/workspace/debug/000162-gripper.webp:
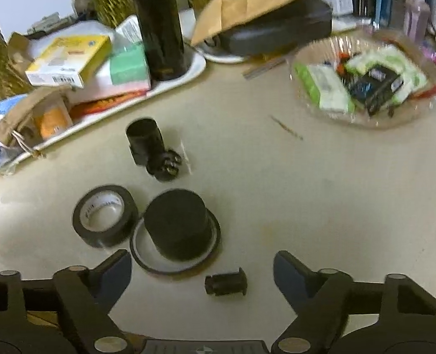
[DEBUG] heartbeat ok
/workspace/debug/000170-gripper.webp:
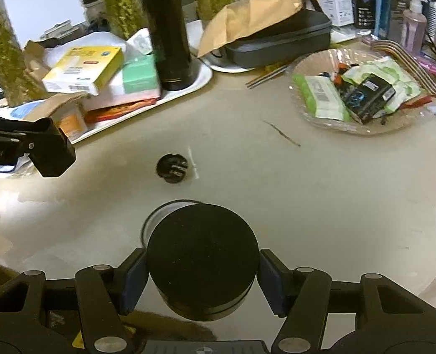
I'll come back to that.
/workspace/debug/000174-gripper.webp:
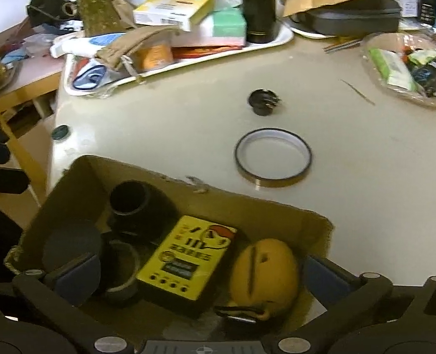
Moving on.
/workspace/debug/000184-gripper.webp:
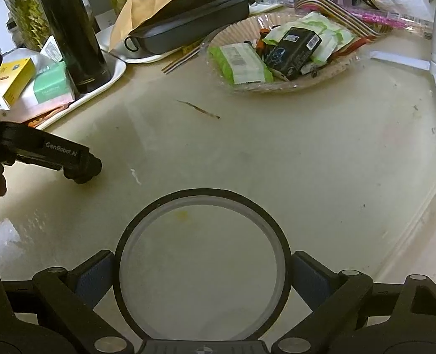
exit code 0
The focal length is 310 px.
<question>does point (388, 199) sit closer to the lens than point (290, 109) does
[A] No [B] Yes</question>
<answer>[B] Yes</answer>
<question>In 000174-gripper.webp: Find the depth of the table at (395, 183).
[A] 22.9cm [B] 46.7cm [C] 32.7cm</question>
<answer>[C] 32.7cm</answer>
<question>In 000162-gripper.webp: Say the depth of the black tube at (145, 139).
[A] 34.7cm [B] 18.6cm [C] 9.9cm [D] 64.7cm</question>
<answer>[A] 34.7cm</answer>
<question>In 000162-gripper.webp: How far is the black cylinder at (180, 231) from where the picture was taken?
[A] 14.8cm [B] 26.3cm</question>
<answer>[B] 26.3cm</answer>
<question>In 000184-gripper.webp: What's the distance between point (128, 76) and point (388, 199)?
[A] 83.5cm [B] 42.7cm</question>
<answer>[B] 42.7cm</answer>
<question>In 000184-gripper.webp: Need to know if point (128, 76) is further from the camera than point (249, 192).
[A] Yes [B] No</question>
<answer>[A] Yes</answer>
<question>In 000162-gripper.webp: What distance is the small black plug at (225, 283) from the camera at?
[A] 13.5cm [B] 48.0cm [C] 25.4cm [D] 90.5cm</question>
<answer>[C] 25.4cm</answer>
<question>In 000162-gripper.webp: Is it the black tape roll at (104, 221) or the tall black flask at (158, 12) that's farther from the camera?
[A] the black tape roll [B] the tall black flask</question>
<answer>[B] the tall black flask</answer>
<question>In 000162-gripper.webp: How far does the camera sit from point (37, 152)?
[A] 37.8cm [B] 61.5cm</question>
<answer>[A] 37.8cm</answer>
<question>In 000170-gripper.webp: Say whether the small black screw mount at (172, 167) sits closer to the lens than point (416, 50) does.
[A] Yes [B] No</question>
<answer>[A] Yes</answer>
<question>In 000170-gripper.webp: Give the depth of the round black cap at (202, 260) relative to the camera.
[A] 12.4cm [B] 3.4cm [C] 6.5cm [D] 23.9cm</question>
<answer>[A] 12.4cm</answer>
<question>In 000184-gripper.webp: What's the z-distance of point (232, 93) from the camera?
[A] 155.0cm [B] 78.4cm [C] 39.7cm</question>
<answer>[C] 39.7cm</answer>
